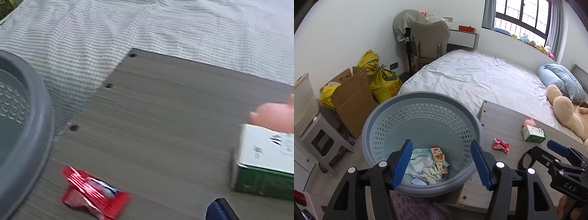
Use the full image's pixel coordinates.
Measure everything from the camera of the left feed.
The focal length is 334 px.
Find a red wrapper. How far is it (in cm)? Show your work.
Pixel: (93, 189)
Opposite edges: (83, 210), (98, 179)
Size in pixels = √((98 − 83)² + (210 − 179)²) = 34 px
True size ≈ 2.3 cm
Distance from the camera = focal length × true size ÷ size in pixels = 334 × 2.3 ÷ 34 = 22.6 cm
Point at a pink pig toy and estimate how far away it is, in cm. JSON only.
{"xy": [284, 115], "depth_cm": 20.9}
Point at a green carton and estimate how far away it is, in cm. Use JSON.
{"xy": [288, 172], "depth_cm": 17.7}
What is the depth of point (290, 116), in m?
0.206
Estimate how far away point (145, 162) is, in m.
0.239
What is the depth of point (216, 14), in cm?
53.5
